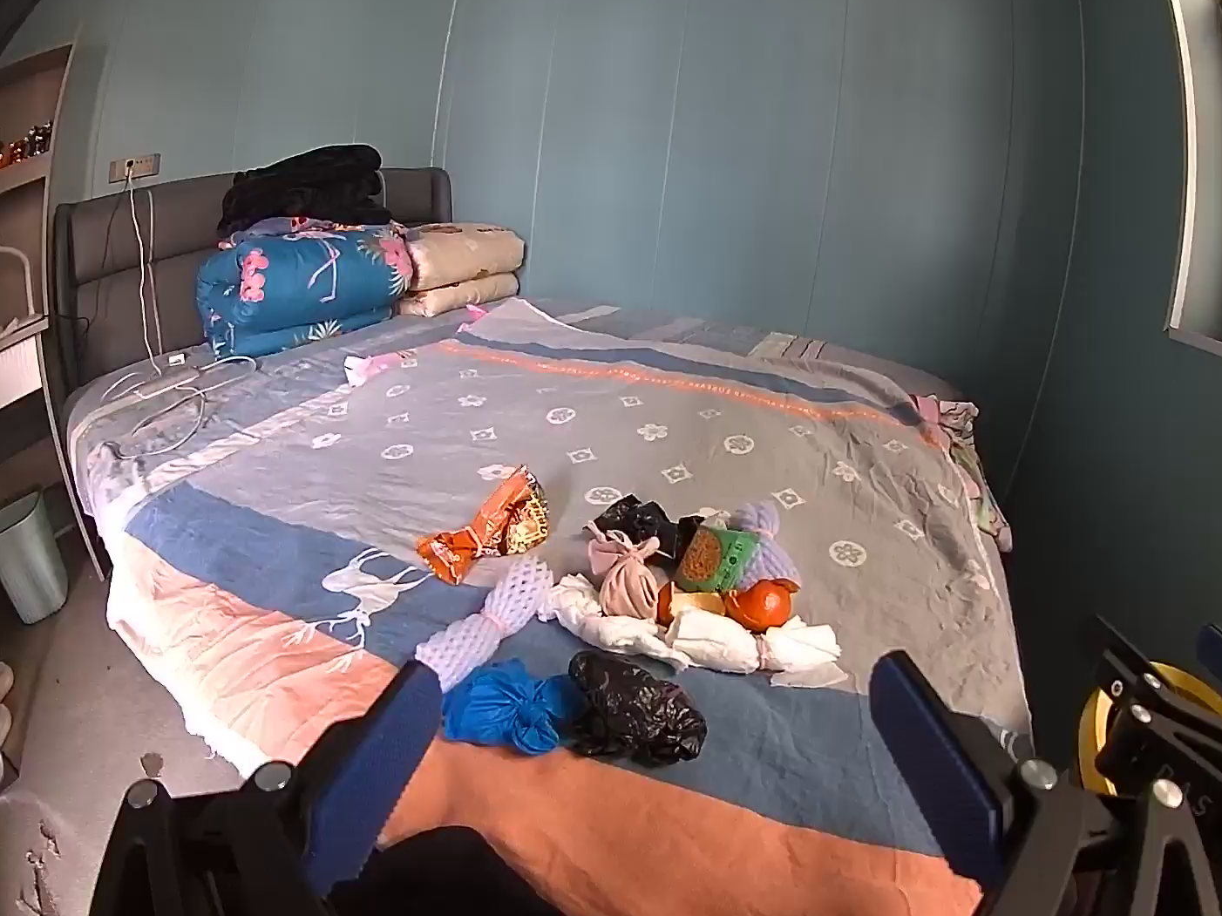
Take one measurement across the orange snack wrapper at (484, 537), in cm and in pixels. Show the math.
True size ≈ 13.3 cm
Edges: (434, 575), (544, 494)
Size in pixels = sqrt((544 - 434)^2 + (575 - 494)^2) = 137 px
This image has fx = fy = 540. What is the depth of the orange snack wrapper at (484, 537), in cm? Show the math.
Depth = focal length * true size / size in pixels = 540 * 13.3 / 137 = 52.4 cm
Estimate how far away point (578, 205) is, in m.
1.904
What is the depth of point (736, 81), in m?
1.435
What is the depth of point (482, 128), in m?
1.899
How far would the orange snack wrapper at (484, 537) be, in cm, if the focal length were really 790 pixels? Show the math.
Depth = focal length * true size / size in pixels = 790 * 13.3 / 137 = 76.7 cm
